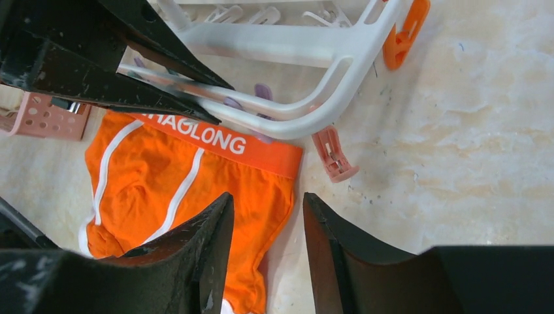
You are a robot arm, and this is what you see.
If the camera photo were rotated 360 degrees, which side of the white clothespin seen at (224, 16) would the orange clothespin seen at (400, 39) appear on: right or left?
right
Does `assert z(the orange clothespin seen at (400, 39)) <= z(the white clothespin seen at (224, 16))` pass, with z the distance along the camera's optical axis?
yes
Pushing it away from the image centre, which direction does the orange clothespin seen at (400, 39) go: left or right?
right
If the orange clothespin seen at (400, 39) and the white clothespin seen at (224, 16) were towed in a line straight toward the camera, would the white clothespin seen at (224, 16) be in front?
no
